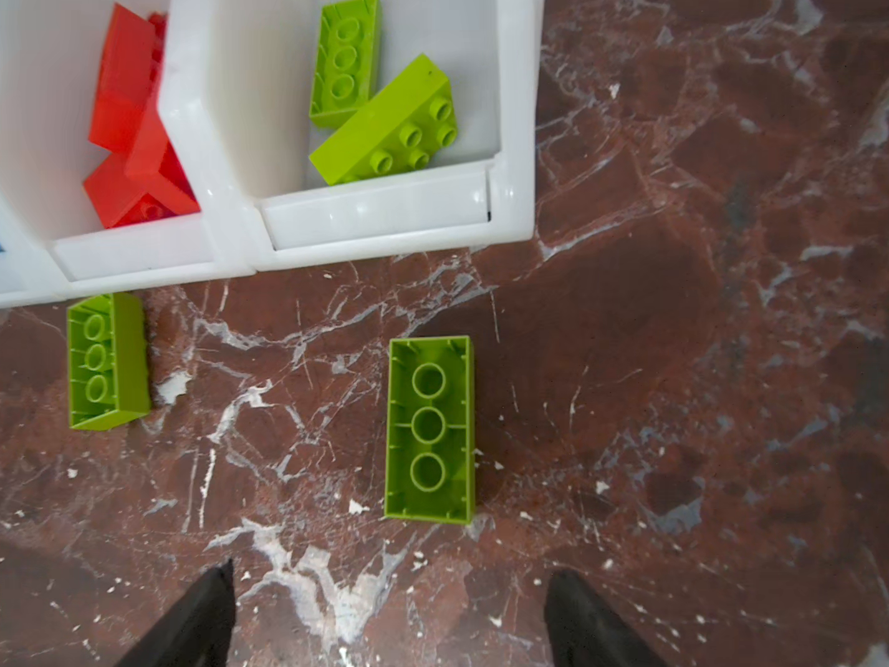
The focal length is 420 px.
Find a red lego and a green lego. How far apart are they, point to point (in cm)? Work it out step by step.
Red lego: at (131, 43), depth ≈ 21.2 cm
Green lego: at (106, 340), depth ≈ 22.6 cm
Difference across the image ≈ 14.1 cm
Depth difference = 22.6 - 21.2 = 1.4 cm
Straight-line distance = √(difference across the image² + depth difference²) = √(14.1² + 1.4²) = 14.2 cm
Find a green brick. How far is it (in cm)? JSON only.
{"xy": [430, 374], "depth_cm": 16.9}
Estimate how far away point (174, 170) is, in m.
0.18
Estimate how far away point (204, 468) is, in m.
0.21
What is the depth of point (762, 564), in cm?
13.9
